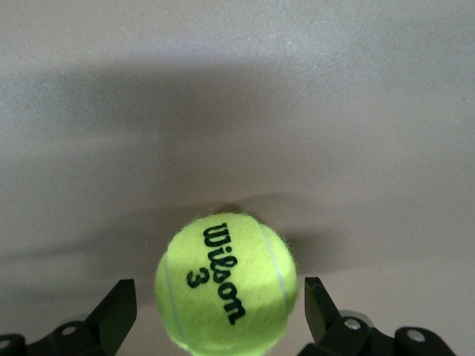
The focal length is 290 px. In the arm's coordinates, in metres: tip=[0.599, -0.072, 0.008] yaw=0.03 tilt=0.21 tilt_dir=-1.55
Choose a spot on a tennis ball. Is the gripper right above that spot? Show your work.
Tennis ball: at (226, 288)
Going straight down, the gripper lands at: (221, 270)
Gap right in the image ≈ 0.006 m
Gap up in the image ≈ 0.032 m, ignoring height (the point only appears below the landing spot because of the viewpoint)
Image right, in the arm's axes = (cos(yaw), sin(yaw)) = (cos(0.03), sin(0.03)) = (1.000, 0.030)
Image up, in the arm's axes = (-sin(yaw), cos(yaw)) = (-0.030, 1.000)
Move = gap right * image right + gap up * image up = 0.006 * (1.000, 0.030) + 0.032 * (-0.030, 1.000) = (0.005, 0.032) m
New position = tip + move = (0.599, -0.072) + (0.005, 0.032) = (0.604, -0.040) m
Distance to move = sqrt(0.005^2 + 0.032^2) = 0.032 m
Lined up (within 0.02 m)? 0.032 >= 0.02, so no
